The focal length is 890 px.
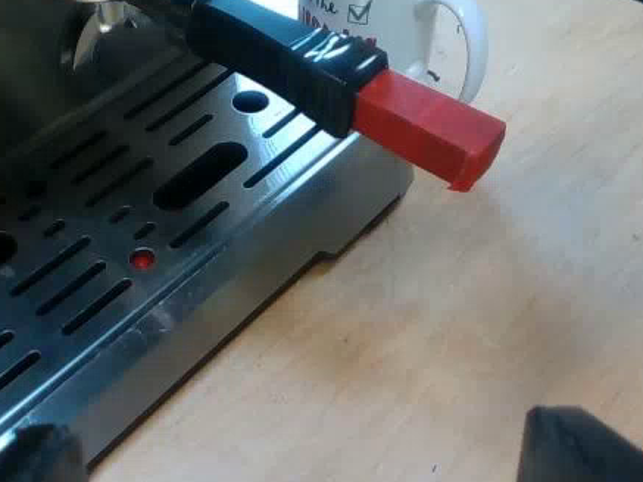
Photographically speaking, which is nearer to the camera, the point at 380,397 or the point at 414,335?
the point at 380,397

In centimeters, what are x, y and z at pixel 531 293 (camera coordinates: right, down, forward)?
(10.4, 2.6, 45.0)

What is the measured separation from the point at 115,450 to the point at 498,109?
0.311m

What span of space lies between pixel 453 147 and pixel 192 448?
18.6 cm

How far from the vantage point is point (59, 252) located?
1.237 feet

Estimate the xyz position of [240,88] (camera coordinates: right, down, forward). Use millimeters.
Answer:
(-41, -78, 460)

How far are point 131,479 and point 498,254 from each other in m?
0.218

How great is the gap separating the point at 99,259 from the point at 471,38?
22.8 centimetres

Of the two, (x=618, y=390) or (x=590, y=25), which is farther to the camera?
(x=590, y=25)

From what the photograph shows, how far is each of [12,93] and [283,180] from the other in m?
0.128

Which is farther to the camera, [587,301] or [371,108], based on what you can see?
[587,301]

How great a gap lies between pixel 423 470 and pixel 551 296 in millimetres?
123

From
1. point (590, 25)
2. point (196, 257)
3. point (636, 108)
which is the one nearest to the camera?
point (196, 257)

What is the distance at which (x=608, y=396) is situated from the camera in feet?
1.342

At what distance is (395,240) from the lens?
470 mm

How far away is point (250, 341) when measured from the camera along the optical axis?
419 mm

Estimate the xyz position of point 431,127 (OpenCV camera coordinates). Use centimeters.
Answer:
(3.3, -3.4, 27.3)

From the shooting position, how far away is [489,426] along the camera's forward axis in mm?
394

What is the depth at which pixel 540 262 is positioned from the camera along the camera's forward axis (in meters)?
0.465

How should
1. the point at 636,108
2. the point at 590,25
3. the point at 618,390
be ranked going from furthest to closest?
the point at 590,25 → the point at 636,108 → the point at 618,390

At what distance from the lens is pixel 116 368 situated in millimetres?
343

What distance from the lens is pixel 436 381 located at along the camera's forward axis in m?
0.409

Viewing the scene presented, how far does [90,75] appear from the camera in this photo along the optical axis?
1.432ft
